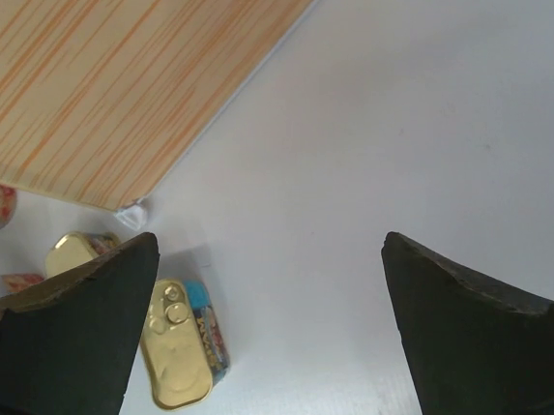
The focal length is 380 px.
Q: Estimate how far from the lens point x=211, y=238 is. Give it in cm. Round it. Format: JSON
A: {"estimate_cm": 37}
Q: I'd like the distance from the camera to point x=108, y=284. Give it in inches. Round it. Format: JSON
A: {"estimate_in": 4}
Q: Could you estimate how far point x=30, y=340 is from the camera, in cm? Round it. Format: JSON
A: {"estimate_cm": 7}
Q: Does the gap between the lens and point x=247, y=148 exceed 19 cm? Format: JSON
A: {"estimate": true}
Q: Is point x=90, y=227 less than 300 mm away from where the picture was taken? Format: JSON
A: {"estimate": false}
